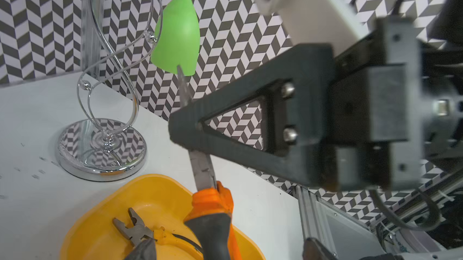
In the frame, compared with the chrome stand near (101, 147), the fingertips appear lower.
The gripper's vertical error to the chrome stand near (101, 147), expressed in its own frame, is 0.079m down.
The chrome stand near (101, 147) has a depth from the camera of 0.340m.
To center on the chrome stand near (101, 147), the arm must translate left.
